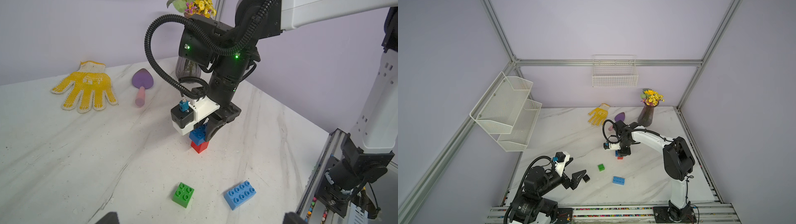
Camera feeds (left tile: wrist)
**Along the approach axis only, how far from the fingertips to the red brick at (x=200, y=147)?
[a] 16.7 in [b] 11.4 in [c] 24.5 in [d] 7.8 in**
[b]

